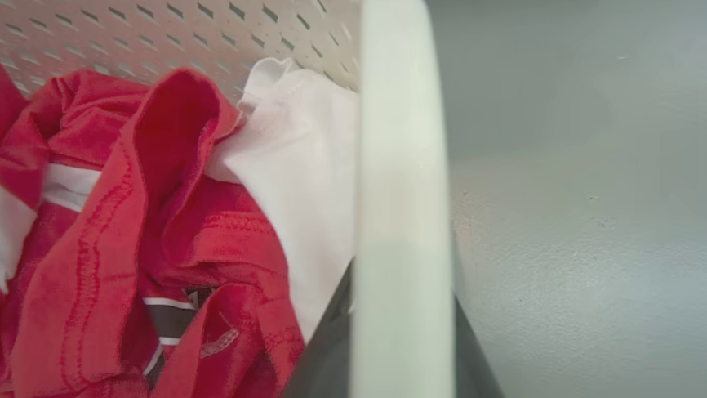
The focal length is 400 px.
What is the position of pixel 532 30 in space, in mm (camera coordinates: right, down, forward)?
(102, -95, 230)

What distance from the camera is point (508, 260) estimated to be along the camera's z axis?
187mm

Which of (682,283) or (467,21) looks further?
(467,21)

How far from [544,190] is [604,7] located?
0.11 meters

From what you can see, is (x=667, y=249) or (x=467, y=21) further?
(x=467, y=21)

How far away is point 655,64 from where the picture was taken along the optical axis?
0.20 meters

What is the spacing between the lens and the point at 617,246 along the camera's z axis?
184 millimetres

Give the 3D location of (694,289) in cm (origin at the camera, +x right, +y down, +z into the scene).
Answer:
(16.1, 4.1, 16.7)

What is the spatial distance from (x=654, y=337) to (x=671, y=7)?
179mm

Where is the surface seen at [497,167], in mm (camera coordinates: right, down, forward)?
(77, -17, 213)

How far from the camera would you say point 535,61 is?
0.739ft

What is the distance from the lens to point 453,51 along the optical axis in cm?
24.1

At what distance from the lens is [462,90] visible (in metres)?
0.23

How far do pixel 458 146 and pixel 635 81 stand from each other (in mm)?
100

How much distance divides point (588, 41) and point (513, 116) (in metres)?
0.06

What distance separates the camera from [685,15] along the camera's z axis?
207 millimetres

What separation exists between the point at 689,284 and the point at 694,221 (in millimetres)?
32

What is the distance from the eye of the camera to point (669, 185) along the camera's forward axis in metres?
0.19

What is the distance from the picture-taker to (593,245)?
18.6cm

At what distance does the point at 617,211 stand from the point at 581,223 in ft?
0.06
